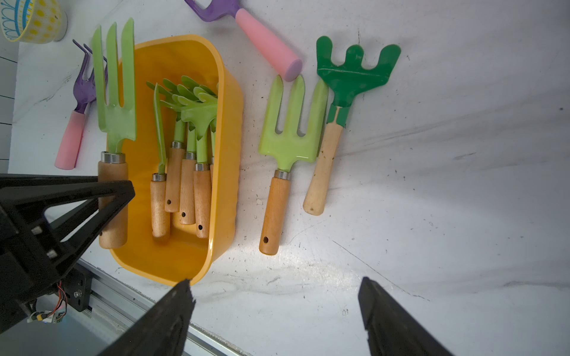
If the picture stays fixed, which way must the frame move to put the held rake at pixel (115,101) in the centre, right or left?
1: left 2: right
1
In image terms, which way, right or left, should the gripper shift to go from the held rake at pixel (115,101) over to the light-green rake at pixel (289,138)?
1: right 2: left
1
Which of the light-green rake at pixel (289,138) or the dark-green rake at pixel (348,76) leaves more empty space between itself and the top of the image?
1: the dark-green rake 2: the light-green rake
2
Coming at the dark-green rake at pixel (348,76) from the side opposite the gripper: is that from the left or right in the image?
1: right 2: left
1
